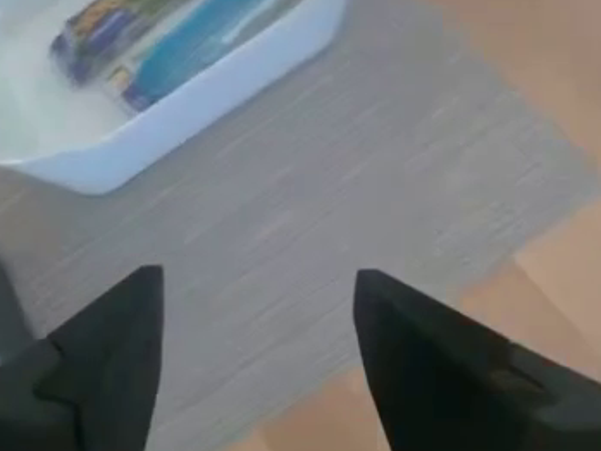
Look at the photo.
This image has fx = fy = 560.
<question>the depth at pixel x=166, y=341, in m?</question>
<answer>roughly 0.268 meters</answer>
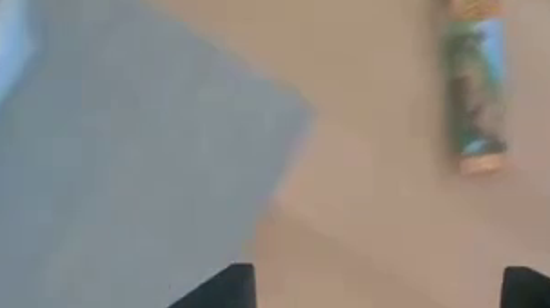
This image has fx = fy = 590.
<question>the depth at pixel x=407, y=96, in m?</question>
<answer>roughly 0.337 meters</answer>
